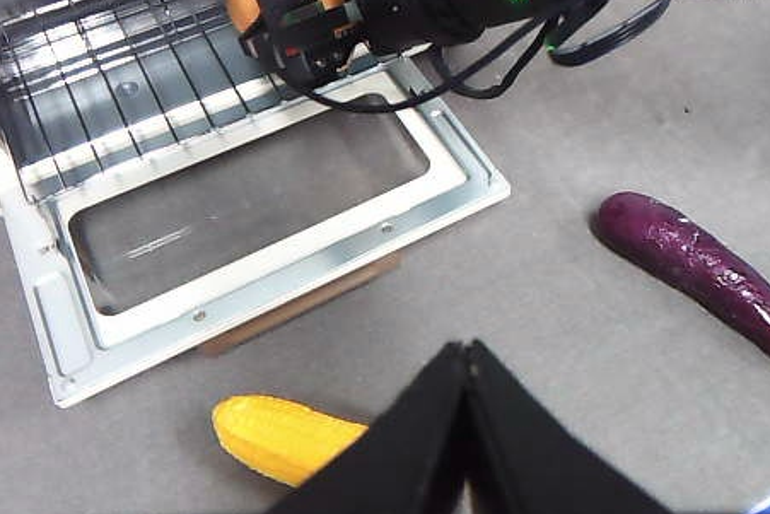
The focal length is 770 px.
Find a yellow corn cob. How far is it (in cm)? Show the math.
Location: (284, 439)
Endpoints: (271, 478), (295, 402)
Apparent size = sqrt((295 - 271)^2 + (478 - 402)^2) = 80 px
Physical size: about 4.2 cm
Distance = focal length * physical size / apparent size = 770 * 4.2 / 80 = 40.4 cm
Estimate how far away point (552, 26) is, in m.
0.375
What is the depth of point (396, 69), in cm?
58.1
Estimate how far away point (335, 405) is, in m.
0.474
